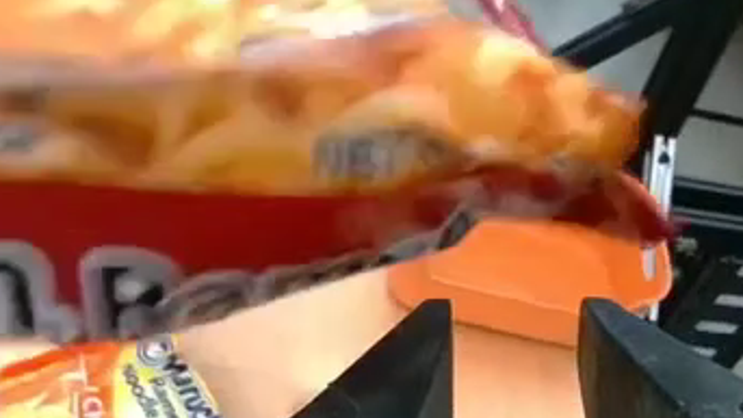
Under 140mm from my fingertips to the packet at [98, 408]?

no

